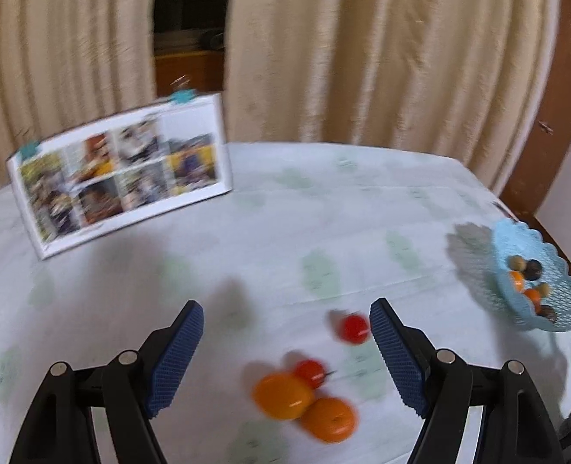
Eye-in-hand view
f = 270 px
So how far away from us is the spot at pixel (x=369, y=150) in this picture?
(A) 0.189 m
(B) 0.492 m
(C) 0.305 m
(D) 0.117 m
(B)
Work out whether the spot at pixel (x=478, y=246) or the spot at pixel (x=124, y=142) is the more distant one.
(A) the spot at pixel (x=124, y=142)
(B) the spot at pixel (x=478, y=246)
(B)
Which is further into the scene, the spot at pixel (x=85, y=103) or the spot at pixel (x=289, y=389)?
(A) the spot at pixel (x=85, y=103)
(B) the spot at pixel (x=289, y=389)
(A)
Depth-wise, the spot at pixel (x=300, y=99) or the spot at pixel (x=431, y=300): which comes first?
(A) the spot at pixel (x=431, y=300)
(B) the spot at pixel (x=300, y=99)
(A)
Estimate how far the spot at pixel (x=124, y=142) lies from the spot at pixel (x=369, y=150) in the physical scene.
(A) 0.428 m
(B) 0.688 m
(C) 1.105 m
(A)
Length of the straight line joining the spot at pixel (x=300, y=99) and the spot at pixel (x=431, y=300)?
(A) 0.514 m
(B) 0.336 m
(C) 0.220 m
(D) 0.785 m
(A)
